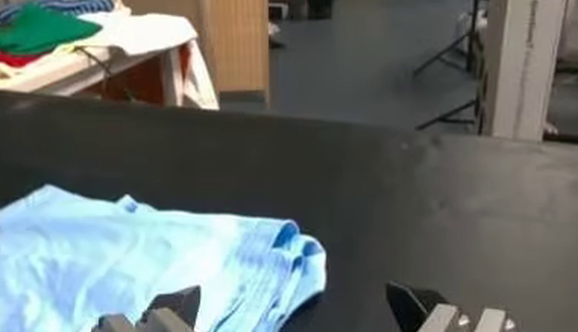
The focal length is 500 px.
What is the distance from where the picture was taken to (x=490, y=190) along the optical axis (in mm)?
443

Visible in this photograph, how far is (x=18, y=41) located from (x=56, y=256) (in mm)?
762

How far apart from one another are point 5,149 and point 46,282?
1.154 feet

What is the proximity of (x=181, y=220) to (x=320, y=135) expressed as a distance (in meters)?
0.255

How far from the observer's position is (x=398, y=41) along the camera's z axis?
411.3cm

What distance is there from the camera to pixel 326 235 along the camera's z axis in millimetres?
397

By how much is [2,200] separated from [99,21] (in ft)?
2.660

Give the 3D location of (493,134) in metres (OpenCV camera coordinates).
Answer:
(0.497, -0.077, 1.231)

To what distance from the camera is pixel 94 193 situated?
475 millimetres

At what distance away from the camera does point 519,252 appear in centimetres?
36.6

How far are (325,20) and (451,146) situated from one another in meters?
4.664

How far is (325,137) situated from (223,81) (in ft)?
7.440

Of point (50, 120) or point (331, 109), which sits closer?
point (50, 120)

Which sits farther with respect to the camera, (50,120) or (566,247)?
(50,120)

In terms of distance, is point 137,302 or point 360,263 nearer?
point 137,302

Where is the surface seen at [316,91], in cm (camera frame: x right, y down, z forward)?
(17.1, -47.0, 319.7)

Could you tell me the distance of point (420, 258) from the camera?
0.366 metres

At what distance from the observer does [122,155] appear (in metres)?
0.543

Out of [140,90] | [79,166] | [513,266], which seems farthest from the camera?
[140,90]

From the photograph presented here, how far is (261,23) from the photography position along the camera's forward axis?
2.661 m

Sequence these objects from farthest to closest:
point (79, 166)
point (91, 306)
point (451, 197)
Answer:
point (79, 166) > point (451, 197) > point (91, 306)

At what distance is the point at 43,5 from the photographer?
1142 millimetres

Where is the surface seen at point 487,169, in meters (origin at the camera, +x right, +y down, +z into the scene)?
(0.187, 0.003, 0.476)
